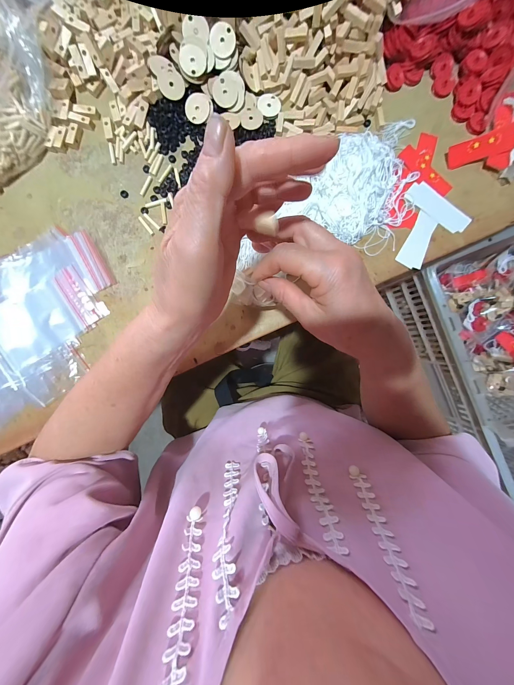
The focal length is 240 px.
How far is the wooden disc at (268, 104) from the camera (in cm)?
34.3
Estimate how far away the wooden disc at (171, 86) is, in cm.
31.9
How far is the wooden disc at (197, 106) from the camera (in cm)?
32.7
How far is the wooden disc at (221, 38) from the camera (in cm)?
31.3
